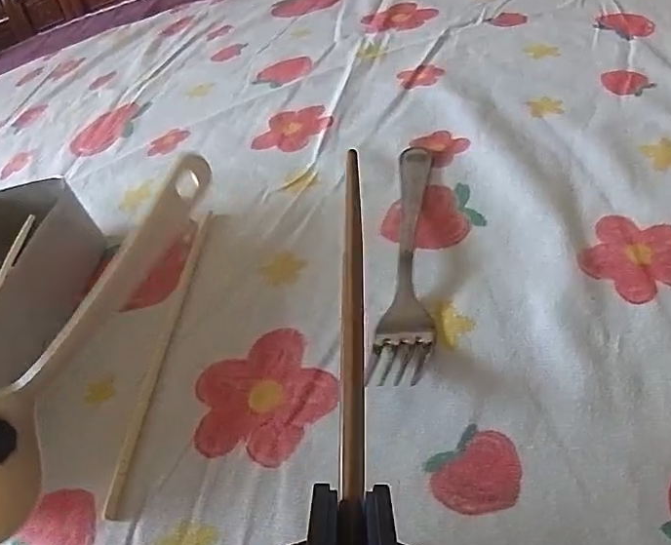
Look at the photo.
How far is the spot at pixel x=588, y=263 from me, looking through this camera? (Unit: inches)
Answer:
10.1 inches.
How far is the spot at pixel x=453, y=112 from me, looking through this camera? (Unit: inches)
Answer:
14.5 inches.
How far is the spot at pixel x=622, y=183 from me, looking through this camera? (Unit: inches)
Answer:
11.3 inches.
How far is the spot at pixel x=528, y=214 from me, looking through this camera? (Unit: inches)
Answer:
11.3 inches.
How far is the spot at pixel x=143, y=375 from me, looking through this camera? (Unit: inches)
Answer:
11.2 inches.
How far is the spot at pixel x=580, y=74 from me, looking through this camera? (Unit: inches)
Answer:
14.5 inches.
